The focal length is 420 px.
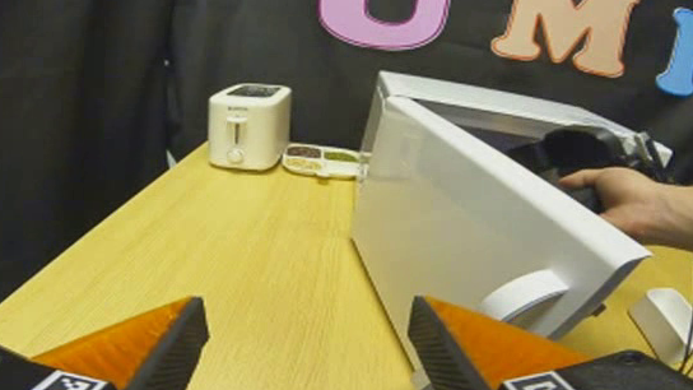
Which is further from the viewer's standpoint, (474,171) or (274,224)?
(274,224)

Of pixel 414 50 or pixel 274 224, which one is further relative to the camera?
pixel 414 50

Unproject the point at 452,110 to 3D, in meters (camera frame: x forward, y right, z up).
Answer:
(0.455, 0.126, 0.110)

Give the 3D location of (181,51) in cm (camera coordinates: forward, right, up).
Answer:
(76.9, -35.2, 34.6)

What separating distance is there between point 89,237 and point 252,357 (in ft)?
0.899

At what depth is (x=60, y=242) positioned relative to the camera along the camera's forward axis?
26.19 inches

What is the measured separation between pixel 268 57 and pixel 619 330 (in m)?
0.832

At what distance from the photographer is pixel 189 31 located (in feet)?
2.449

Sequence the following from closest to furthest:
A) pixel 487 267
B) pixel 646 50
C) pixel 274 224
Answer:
1. pixel 487 267
2. pixel 274 224
3. pixel 646 50

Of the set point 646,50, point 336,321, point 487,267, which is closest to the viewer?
point 487,267

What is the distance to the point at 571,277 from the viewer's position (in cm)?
18.0

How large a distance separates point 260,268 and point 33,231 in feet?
1.635

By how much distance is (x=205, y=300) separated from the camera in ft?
1.247

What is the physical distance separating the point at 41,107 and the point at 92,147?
6.38 inches

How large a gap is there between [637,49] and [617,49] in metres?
0.070

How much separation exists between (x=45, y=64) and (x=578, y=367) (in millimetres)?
749

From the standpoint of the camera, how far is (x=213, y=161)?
701 mm

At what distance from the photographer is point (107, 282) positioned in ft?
1.195

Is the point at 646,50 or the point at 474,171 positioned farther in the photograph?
the point at 646,50

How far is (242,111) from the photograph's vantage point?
64.4cm

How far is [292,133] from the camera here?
2.893 feet

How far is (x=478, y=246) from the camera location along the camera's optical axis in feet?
0.855

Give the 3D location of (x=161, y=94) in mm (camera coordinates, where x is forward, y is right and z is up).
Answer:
(812, -412, 249)
